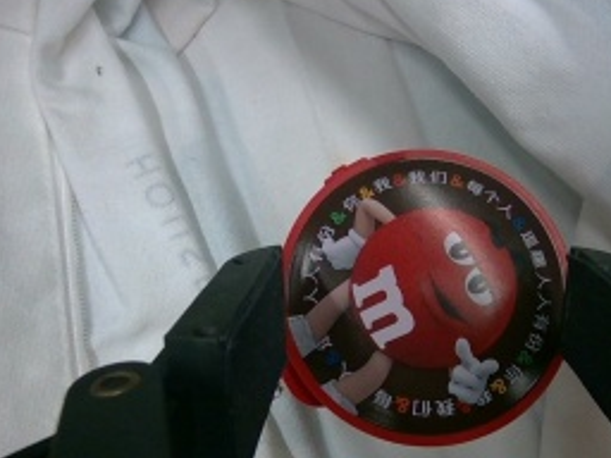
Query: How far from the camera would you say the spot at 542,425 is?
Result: Seen from the camera, the spot at 542,425 lies at a depth of 16.0 cm.
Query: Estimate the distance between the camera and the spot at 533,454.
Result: The spot at 533,454 lies at roughly 16.0 cm from the camera.
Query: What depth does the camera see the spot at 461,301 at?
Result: The spot at 461,301 sits 10.4 cm from the camera.
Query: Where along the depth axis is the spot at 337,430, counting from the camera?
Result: The depth of the spot at 337,430 is 16.9 cm.
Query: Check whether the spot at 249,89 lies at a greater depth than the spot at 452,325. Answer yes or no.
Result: yes
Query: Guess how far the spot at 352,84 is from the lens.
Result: The spot at 352,84 sits 20.5 cm from the camera.
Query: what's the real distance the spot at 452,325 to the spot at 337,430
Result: Taking depth into account, the spot at 452,325 and the spot at 337,430 are 8.3 cm apart.
